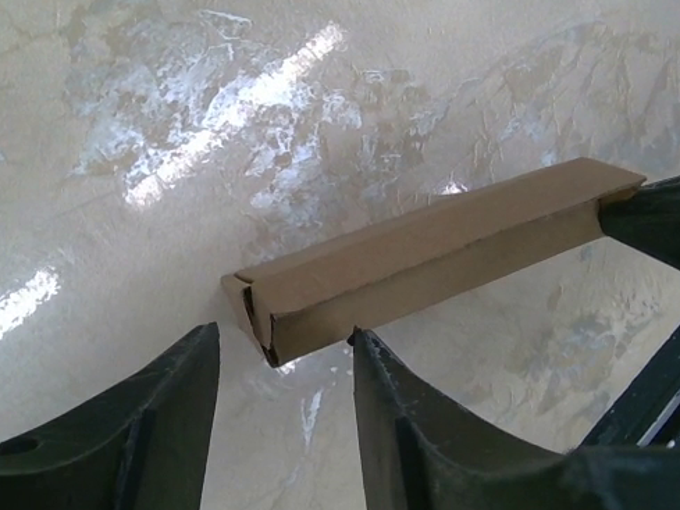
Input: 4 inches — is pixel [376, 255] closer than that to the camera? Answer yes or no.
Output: No
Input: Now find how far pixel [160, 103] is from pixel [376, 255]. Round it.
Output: It's about 5 inches.
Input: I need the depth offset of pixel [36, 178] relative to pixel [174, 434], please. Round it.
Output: I'd say 5 inches.
